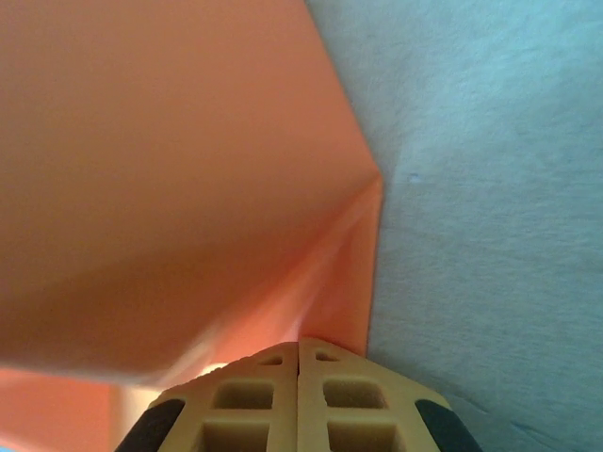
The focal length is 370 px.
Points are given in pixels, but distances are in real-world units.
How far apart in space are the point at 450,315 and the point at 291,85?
0.177 ft

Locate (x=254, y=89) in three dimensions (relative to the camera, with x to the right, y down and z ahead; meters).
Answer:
(-0.009, -0.026, 0.073)

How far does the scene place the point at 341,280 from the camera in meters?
0.082

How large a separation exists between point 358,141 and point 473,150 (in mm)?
22

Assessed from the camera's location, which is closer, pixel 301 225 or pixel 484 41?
pixel 484 41

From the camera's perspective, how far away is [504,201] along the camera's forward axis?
0.060m

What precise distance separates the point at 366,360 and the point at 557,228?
0.144 feet

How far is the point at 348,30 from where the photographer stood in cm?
7.2

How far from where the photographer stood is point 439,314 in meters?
0.071

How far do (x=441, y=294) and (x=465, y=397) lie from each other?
21 millimetres

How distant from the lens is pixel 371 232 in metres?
0.076

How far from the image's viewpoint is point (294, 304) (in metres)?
0.093

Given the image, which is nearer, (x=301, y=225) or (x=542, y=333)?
(x=542, y=333)

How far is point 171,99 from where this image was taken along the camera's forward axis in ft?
0.231

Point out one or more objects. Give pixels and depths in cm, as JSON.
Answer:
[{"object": "paper", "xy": [349, 273], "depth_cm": 8.1}]

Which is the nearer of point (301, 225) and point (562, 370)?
point (562, 370)

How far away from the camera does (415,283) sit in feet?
0.239

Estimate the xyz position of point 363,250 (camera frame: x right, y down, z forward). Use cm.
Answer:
(1.3, 0.6, 7.7)
